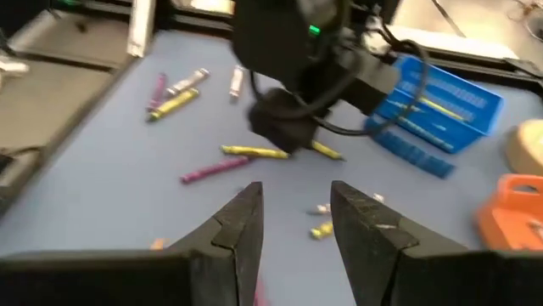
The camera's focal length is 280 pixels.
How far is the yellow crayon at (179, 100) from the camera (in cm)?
40.8
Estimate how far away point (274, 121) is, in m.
0.259
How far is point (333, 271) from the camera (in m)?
0.262
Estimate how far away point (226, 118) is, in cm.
38.9
